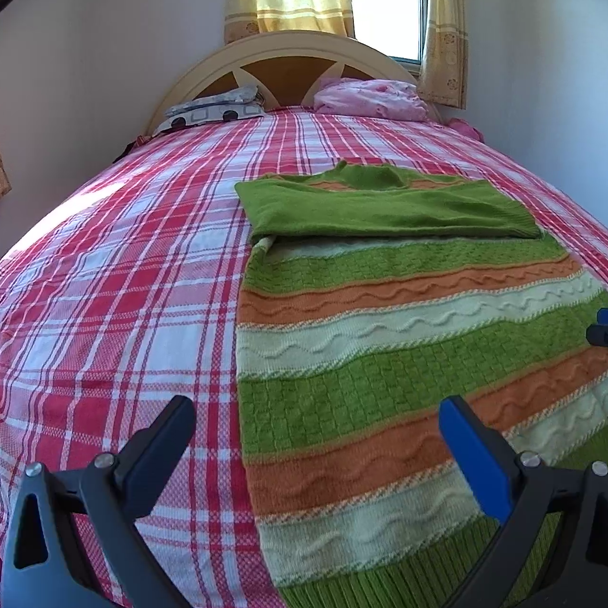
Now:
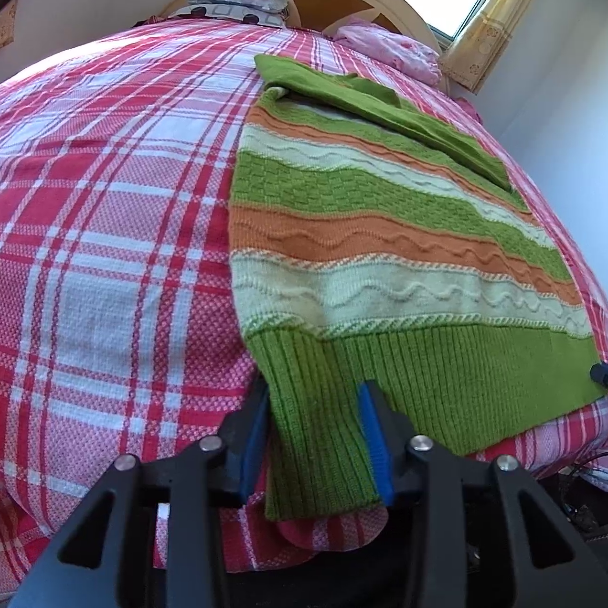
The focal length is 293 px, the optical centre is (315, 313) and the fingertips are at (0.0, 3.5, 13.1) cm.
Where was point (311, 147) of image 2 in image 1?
[312, 333]
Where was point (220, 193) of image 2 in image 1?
[232, 441]
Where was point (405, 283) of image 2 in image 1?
[432, 500]
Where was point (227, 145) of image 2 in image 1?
[225, 363]
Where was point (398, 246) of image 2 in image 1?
[421, 458]
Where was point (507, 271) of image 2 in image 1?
[554, 396]
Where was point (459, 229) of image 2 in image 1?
[494, 376]
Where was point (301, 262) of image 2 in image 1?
[323, 508]
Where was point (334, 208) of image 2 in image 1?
[349, 428]
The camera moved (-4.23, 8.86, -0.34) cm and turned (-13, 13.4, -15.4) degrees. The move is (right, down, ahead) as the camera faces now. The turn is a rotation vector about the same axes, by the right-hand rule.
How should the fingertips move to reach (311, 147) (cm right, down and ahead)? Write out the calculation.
Same point in image 1: (312, 333)
Lens distortion: too large to triangulate
Depth by eye: about 19.7 cm
Right of the camera: about -0.3 cm
Down from the camera: about -12.6 cm
Offset = (right, down, depth) - fingertips = (-0.3, -12.6, 19.7) - (0.0, 3.5, 13.1) = (-0.3, -16.1, 6.6) cm
If I closed now, would that point be between the fingertips? no
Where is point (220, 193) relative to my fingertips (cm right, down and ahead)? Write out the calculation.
Same point in image 1: (232, 441)
Lens distortion: too large to triangulate
Depth by eye: about 15.1 cm
Right of the camera: about -5.4 cm
Down from the camera: about -6.8 cm
Offset = (right, down, depth) - fingertips = (-5.4, -6.8, 15.1) - (0.0, 3.5, 13.1) = (-5.4, -10.3, 2.0) cm
If I closed now, would that point be between the fingertips? no
